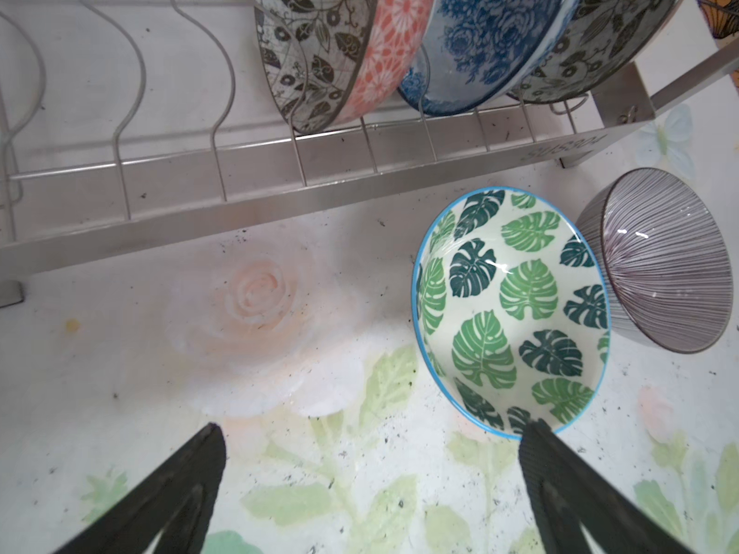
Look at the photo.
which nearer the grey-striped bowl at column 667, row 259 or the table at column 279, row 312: table
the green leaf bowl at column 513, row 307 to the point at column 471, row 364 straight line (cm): 5
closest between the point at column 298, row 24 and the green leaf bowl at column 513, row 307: point at column 298, row 24
